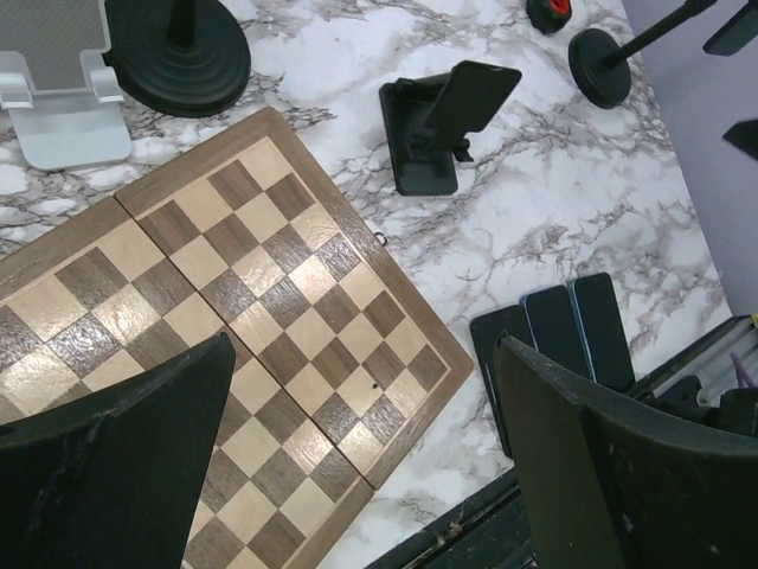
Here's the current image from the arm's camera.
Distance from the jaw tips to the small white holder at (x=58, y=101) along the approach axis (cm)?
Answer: 21.0
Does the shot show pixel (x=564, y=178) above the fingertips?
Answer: yes
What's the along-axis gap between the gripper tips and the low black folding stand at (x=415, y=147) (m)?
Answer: 0.292
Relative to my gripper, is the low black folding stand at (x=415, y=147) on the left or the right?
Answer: right
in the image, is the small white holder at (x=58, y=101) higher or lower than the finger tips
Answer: higher
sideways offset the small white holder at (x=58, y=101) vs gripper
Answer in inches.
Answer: left: 8.2
